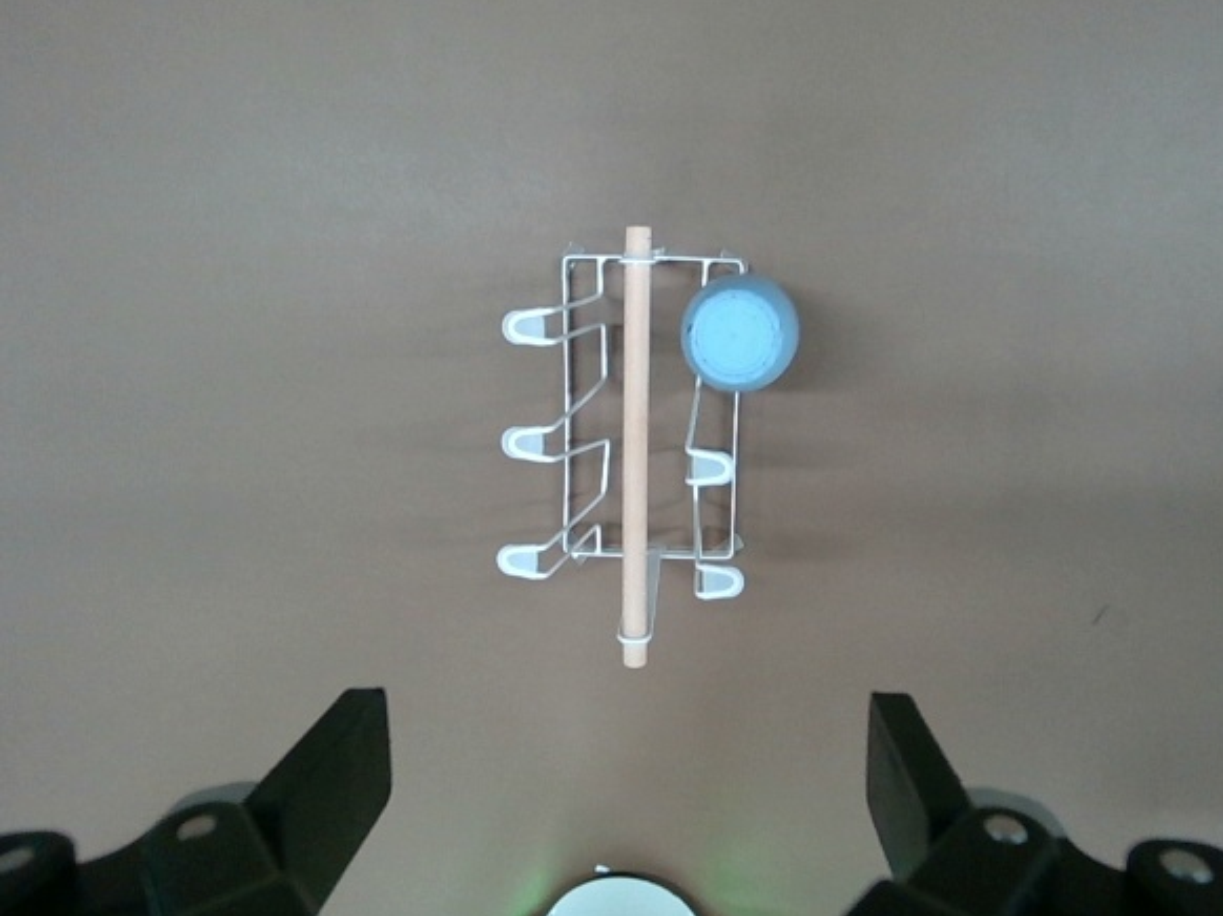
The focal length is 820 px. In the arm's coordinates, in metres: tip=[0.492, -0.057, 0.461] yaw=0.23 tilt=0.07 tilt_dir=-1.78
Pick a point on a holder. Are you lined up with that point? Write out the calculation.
Holder: at (631, 438)
Going straight down, the gripper lands at: (685, 420)
Offset right in the image: about -0.025 m
Offset up in the image: about 0.015 m (measured parallel to the ground, though from here the point appears below the landing spot)
Image right, in the arm's axes = (cos(yaw), sin(yaw)) = (cos(0.23), sin(0.23)) = (0.974, 0.228)
Image up, in the arm's axes = (-sin(yaw), cos(yaw)) = (-0.228, 0.974)
Move = offset right * image right + offset up * image up = -0.025 * (0.974, 0.228) + 0.015 * (-0.228, 0.974) = (-0.028, 0.009) m
Target = tip + move = (0.492, -0.057) + (-0.028, 0.009) = (0.464, -0.048) m
Distance to move = sqrt((-0.028)^2 + 0.009^2) = 0.029 m
Lined up (within 0.02 m)? 0.029 >= 0.02, so no
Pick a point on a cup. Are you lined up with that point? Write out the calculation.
Cup: at (740, 332)
Going straight down, the gripper lands at: (685, 420)
Offset right in the image: about 0.036 m
Offset up in the image: about 0.071 m
Image right, in the arm's axes = (cos(yaw), sin(yaw)) = (cos(0.23), sin(0.23)) = (0.974, 0.228)
Image up, in the arm's axes = (-sin(yaw), cos(yaw)) = (-0.228, 0.974)
Move = offset right * image right + offset up * image up = 0.036 * (0.974, 0.228) + 0.071 * (-0.228, 0.974) = (0.019, 0.077) m
Target = tip + move = (0.492, -0.057) + (0.019, 0.077) = (0.511, 0.020) m
Distance to move = sqrt(0.019^2 + 0.077^2) = 0.079 m
Lined up (within 0.02 m)? 0.079 >= 0.02, so no
